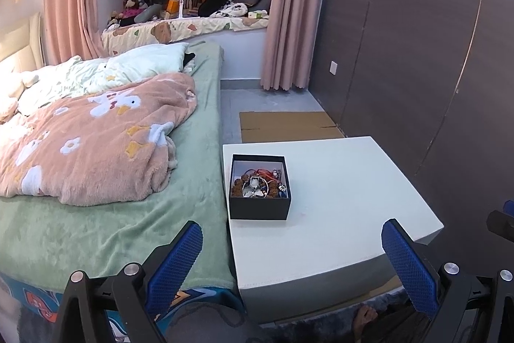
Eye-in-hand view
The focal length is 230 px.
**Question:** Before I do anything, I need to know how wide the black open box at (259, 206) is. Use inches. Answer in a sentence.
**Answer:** Side to side, the width of the black open box at (259, 206) is about 4.5 in.

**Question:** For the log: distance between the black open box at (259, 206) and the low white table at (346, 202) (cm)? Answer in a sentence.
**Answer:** The vector from the black open box at (259, 206) to the low white table at (346, 202) has a length of 19.2 cm.

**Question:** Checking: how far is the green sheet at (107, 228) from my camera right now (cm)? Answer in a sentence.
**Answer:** The z-distance from the camera to the green sheet at (107, 228) is 31.2 cm.

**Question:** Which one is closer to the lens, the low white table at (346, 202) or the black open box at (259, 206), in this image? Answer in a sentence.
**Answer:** Of the black open box at (259, 206) and the low white table at (346, 202), the one nearer the lens is the black open box.

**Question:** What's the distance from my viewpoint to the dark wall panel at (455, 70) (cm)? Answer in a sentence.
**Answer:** The dark wall panel at (455, 70) lies at roughly 64.3 cm from the camera.

